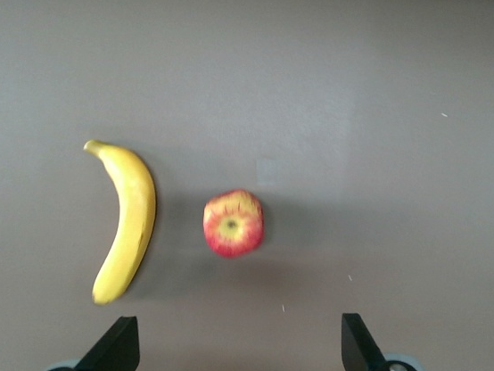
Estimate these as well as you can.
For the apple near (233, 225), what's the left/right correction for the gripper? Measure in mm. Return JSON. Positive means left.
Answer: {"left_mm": 22}
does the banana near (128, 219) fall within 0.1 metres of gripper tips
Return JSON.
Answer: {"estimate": false}
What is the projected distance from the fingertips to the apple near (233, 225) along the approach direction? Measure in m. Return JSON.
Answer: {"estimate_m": 0.194}
